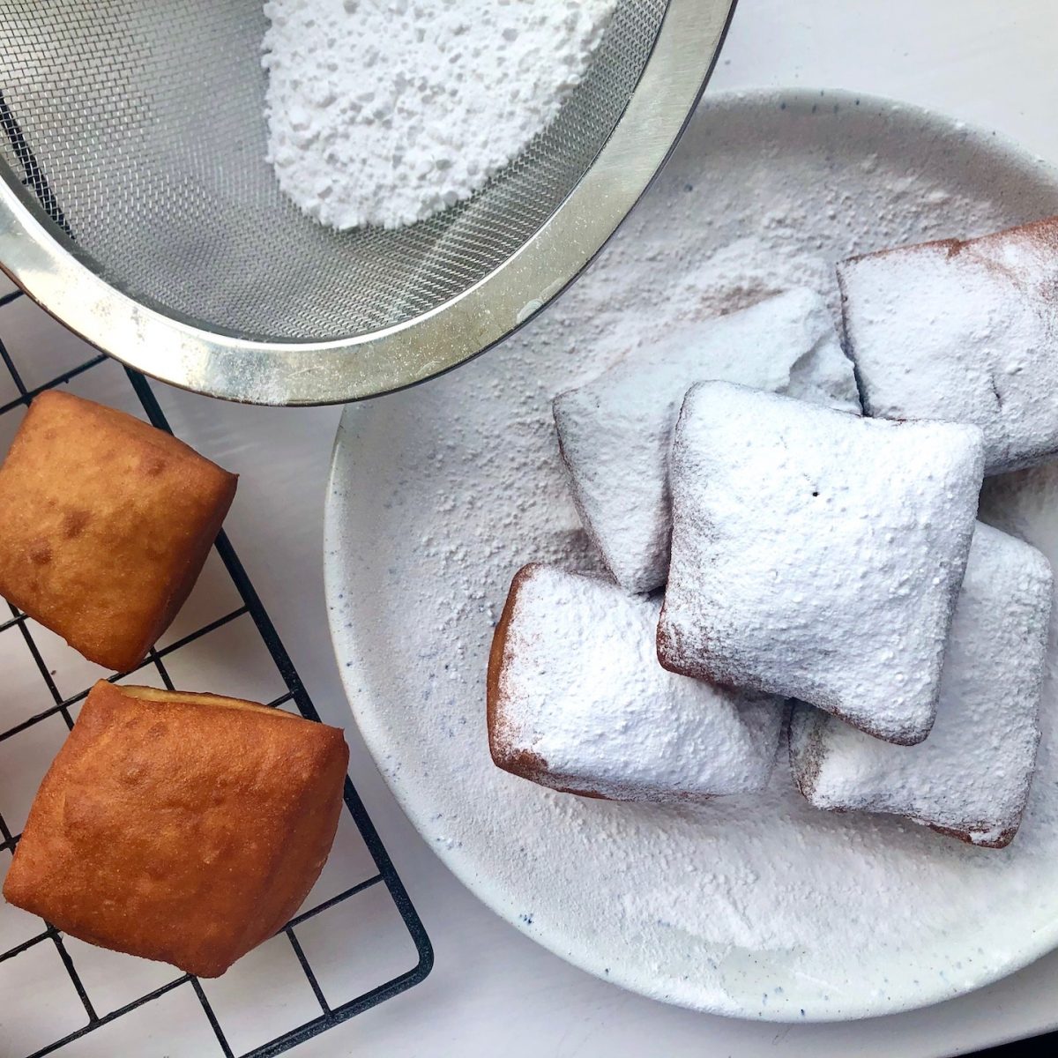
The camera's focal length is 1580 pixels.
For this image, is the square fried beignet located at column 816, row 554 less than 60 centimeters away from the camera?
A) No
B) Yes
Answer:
B
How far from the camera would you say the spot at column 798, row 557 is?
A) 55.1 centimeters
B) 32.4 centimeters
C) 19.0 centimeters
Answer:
B
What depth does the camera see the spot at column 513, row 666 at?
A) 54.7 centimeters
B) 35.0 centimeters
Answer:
B
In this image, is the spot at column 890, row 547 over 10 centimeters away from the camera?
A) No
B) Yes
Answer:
B
